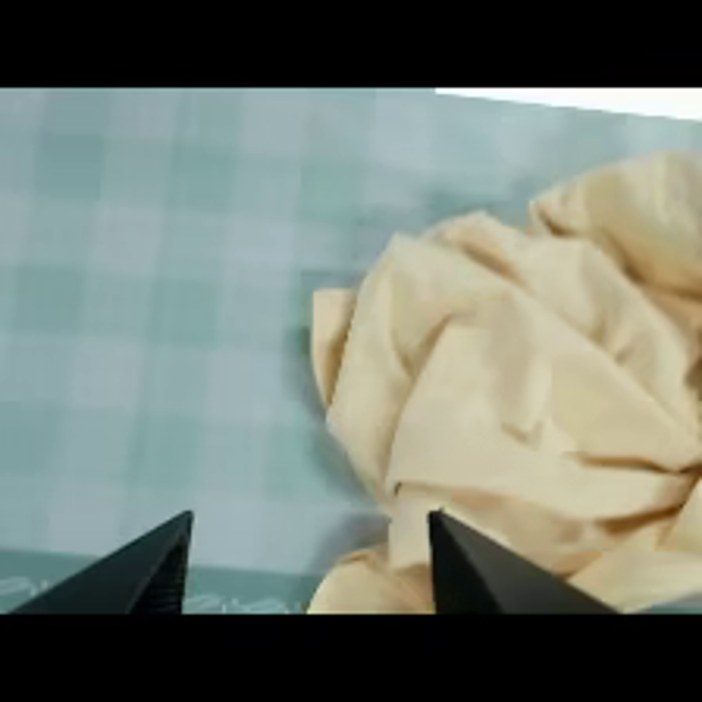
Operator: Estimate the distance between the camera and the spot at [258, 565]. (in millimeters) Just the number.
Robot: 404
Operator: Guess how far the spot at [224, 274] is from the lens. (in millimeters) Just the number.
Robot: 432
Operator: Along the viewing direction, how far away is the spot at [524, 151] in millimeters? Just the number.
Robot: 450
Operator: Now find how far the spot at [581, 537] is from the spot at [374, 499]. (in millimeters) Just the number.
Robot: 116
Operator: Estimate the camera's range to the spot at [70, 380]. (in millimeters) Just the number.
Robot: 419
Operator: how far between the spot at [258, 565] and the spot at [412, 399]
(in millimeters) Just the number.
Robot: 129
